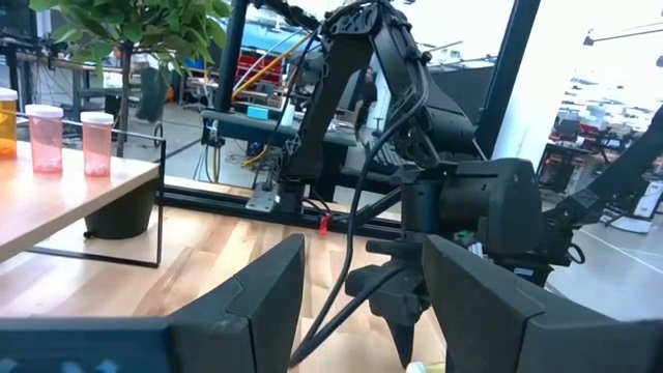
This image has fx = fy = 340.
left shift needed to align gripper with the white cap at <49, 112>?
yes
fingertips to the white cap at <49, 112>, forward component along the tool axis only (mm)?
roughly 224 mm
